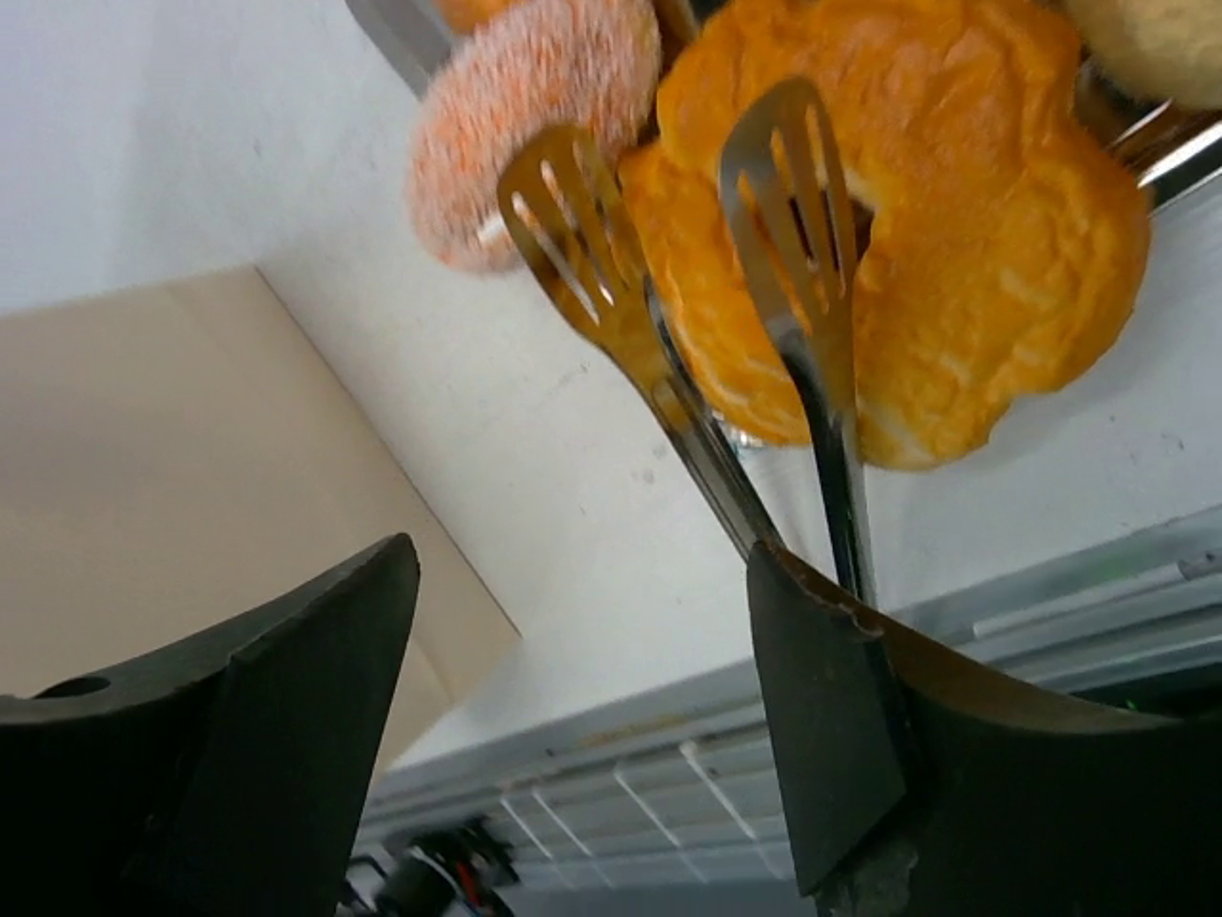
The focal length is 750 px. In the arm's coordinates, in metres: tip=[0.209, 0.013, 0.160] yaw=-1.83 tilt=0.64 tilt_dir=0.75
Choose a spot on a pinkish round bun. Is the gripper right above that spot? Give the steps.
Pinkish round bun: at (554, 62)
Where the gripper would land: (773, 371)
Offset right in the image: about -0.078 m
Offset up in the image: about 0.079 m
Image right, in the arm's axes = (cos(yaw), sin(yaw)) = (cos(-1.83), sin(-1.83)) = (-0.256, -0.967)
Image up, in the arm's axes = (-sin(yaw), cos(yaw)) = (0.967, -0.256)
Move = offset right * image right + offset up * image up = -0.078 * (-0.256, -0.967) + 0.079 * (0.967, -0.256) = (0.096, 0.055) m
Target = tip + move = (0.209, 0.013) + (0.096, 0.055) = (0.305, 0.068) m
Distance to move = sqrt(0.096^2 + 0.055^2) = 0.111 m
Lined up (within 0.02 m)? 0.111 >= 0.02, so no
